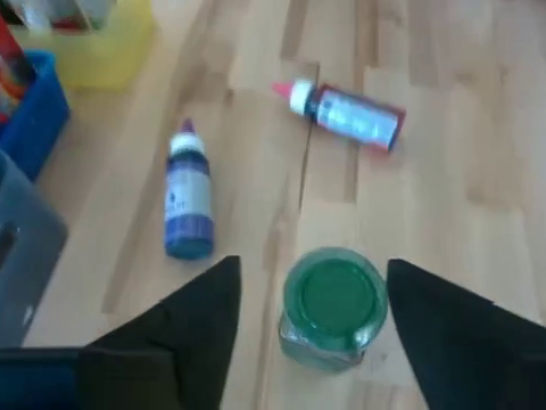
For this image, is the spot at pixel (195, 204) less than 20 cm away from the camera?
No.
Please tell me the depth of the spot at pixel (336, 221) as seen from the camera. Answer in cm. Roughly is fine.
29
what is distance between the spot at pixel (167, 289) and the spot at pixel (350, 108)
Answer in cm. Roughly is fine.
20
Along the viewing direction, how far away is the spot at pixel (509, 221) in cm? Roughly is fine.
29
which is nearer, the spot at pixel (276, 370) or the spot at pixel (350, 108)
spot at pixel (276, 370)
